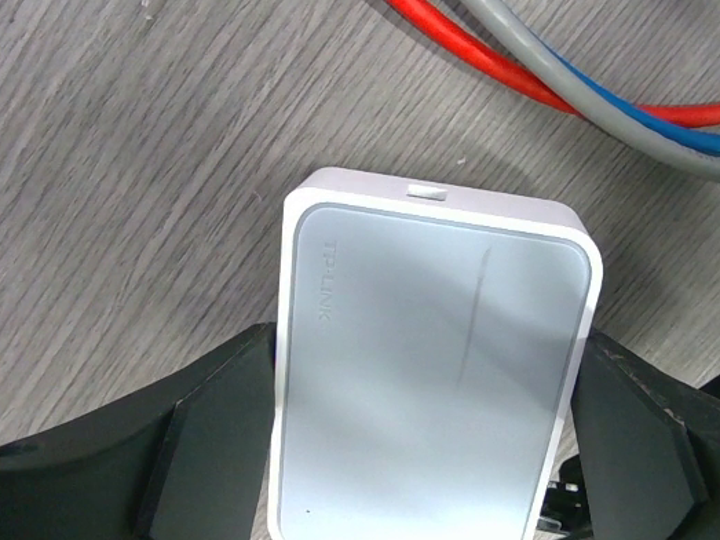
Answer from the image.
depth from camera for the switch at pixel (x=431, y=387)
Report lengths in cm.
Close to 13.8 cm.

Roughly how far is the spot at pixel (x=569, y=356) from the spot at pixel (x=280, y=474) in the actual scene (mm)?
Approximately 78 mm.

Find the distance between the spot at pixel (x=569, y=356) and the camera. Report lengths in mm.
Close to 130 mm.

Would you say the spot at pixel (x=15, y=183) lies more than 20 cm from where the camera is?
No.

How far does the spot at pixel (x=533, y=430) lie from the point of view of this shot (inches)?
Roughly 5.5 in from the viewpoint.

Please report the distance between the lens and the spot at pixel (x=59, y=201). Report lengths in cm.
Depth: 14.9 cm.

